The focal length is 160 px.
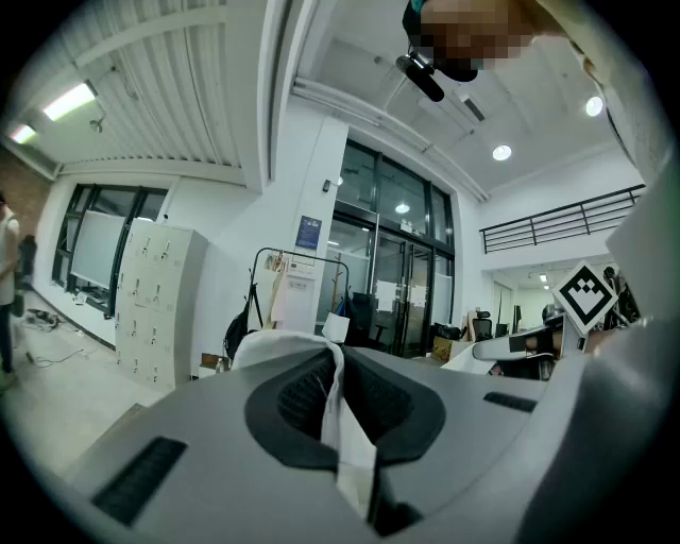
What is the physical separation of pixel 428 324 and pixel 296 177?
154.55 inches

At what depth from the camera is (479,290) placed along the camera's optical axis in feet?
12.845

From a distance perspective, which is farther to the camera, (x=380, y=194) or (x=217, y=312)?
(x=380, y=194)

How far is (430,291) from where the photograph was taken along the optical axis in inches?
135.35

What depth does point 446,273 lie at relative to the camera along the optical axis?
12.790 ft

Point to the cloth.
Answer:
[346, 425]

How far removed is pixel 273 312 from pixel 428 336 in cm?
347.5

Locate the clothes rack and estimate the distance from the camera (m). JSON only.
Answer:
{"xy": [302, 278], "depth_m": 2.135}

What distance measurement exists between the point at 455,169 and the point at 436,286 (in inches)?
130.16

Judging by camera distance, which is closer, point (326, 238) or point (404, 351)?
point (326, 238)

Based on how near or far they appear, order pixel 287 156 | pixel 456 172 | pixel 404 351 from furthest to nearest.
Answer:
pixel 456 172, pixel 404 351, pixel 287 156

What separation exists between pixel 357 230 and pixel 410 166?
2.511m

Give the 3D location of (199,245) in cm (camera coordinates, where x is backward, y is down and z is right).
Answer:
(-148.0, -25.8, -157.4)

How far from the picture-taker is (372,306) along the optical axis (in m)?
2.803

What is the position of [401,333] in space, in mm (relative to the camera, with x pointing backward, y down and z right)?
(-3012, 1308, 1271)

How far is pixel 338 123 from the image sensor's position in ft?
8.564

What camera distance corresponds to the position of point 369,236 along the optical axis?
3.065 meters

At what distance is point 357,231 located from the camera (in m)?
2.999

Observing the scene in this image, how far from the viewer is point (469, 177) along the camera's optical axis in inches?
140.45
